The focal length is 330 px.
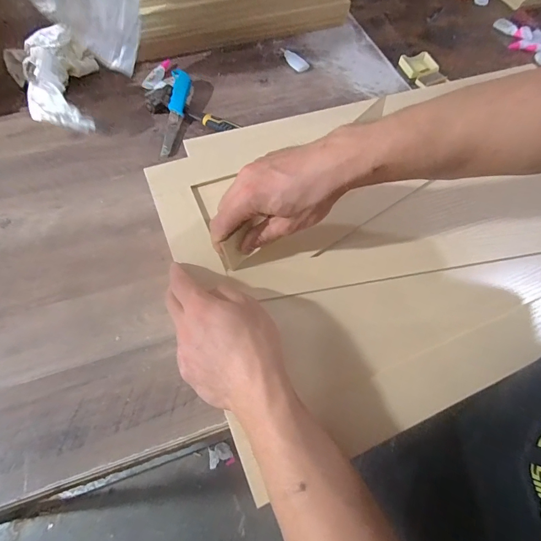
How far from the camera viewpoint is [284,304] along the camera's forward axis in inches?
13.34

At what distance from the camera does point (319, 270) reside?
35.8cm

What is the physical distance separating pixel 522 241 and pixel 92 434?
22.95 inches

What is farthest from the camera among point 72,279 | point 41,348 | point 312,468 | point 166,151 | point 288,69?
point 288,69

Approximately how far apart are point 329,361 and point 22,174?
2.160 ft

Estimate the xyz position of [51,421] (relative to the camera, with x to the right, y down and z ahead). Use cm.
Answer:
(-28.5, 19.6, 42.3)

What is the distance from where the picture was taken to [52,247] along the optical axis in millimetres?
545

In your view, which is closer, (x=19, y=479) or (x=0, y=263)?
(x=19, y=479)

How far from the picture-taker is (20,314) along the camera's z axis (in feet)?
1.60

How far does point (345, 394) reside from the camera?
0.30 meters

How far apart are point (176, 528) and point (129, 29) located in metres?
1.41

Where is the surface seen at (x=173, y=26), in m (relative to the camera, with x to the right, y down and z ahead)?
(-0.224, -0.565, 0.755)

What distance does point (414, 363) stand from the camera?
31.4 cm

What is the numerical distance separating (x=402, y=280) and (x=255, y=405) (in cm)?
21.4

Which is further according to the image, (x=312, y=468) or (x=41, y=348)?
(x=41, y=348)

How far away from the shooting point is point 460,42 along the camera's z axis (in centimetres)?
85.8

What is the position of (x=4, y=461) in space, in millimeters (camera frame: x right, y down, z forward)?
(-326, 234, 399)

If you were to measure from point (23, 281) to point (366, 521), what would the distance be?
56.0cm

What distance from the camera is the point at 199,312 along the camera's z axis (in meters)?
0.28

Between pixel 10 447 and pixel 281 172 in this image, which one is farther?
pixel 10 447

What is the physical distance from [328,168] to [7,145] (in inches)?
27.53

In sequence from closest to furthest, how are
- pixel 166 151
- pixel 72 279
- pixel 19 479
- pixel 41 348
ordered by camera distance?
pixel 19 479 < pixel 41 348 < pixel 72 279 < pixel 166 151

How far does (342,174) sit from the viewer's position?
0.27m
